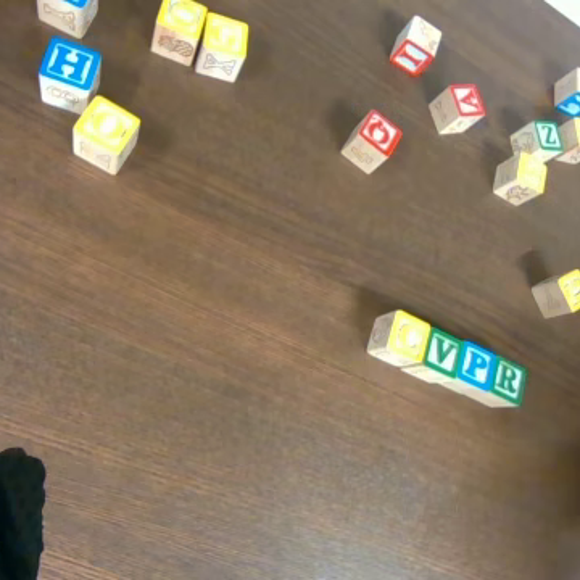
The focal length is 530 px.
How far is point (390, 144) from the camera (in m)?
0.408
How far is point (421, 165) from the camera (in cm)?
45.6
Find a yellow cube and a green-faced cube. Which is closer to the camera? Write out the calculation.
Yellow cube: pixel (108, 126), depth ≈ 32.0 cm
Green-faced cube: pixel (537, 137), depth ≈ 48.0 cm
Comparison: 32.0 < 48.0
Closer: yellow cube
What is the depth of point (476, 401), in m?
0.415
